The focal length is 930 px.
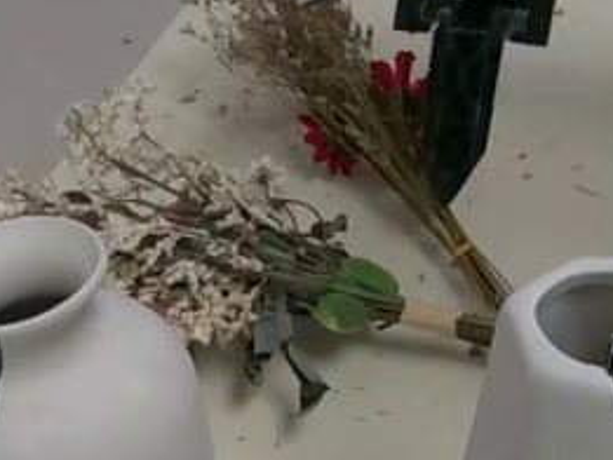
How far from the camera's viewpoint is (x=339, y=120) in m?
0.450

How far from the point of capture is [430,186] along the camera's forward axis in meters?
0.408

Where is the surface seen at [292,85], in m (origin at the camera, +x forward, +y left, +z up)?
(0.473, 0.008, 0.072)

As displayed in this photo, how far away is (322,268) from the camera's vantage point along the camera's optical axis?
350 millimetres

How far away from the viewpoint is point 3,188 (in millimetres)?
356

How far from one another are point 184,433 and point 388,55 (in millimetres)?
407

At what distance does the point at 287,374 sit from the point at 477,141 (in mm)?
125

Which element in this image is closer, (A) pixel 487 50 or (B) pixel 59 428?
(B) pixel 59 428

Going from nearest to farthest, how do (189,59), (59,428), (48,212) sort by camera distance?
(59,428) → (48,212) → (189,59)

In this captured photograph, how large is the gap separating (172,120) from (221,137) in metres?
0.041

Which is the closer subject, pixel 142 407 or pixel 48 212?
pixel 142 407

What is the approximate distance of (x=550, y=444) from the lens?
0.163 meters

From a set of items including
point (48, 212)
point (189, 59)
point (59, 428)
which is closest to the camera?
point (59, 428)

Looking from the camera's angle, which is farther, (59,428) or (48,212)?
(48,212)

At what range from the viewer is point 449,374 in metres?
0.351

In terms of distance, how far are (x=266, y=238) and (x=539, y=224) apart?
5.45 inches

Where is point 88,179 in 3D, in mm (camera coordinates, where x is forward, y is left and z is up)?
(364, 87, 20)

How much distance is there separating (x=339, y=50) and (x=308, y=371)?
0.185 m

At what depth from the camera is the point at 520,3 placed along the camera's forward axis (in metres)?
0.378

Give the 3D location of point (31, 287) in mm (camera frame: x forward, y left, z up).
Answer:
(219, 67, -14)

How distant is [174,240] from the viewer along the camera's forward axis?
333 millimetres

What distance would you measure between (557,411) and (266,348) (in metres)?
0.174

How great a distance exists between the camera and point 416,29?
0.393 meters
